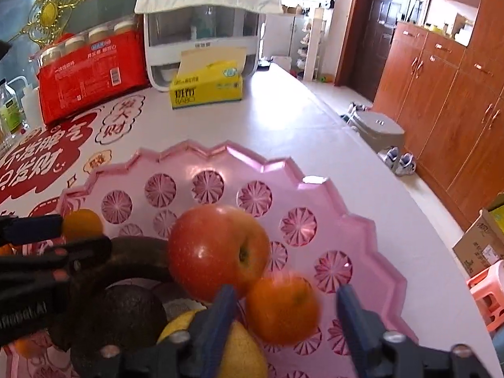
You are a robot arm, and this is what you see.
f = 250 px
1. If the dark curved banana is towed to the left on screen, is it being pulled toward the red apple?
No.
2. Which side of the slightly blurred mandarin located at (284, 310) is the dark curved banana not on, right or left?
Right.
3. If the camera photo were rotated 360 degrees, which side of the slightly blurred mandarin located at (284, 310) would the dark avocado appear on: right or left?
Left.
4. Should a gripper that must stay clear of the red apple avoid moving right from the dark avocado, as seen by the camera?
Yes.
